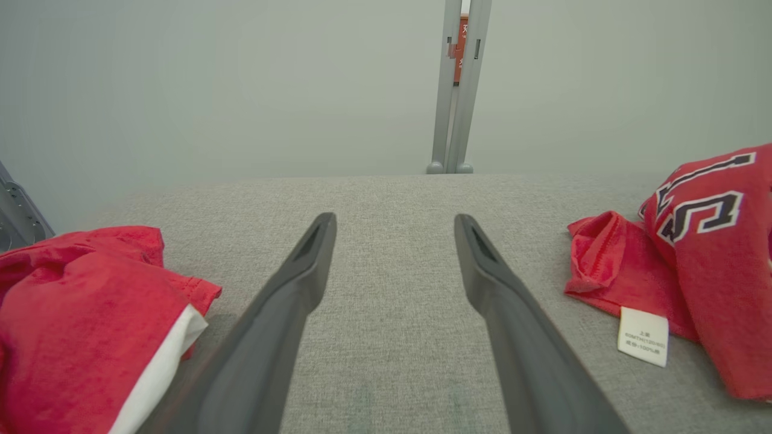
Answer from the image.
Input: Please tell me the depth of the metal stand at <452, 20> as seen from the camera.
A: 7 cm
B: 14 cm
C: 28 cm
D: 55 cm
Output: D
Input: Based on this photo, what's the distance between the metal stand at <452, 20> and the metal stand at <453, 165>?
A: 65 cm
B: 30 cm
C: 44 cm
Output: B
